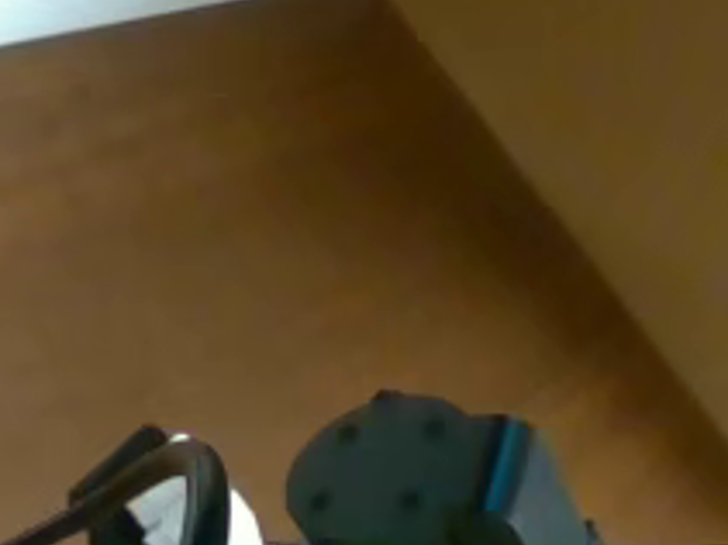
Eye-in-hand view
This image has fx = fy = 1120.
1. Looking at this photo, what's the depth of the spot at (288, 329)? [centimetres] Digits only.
81.1
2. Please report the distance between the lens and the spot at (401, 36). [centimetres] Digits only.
111.4
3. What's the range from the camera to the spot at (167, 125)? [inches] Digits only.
33.5
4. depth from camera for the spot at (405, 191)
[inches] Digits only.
38.7
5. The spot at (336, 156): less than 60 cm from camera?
Nope.
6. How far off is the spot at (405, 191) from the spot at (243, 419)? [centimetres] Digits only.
31.4
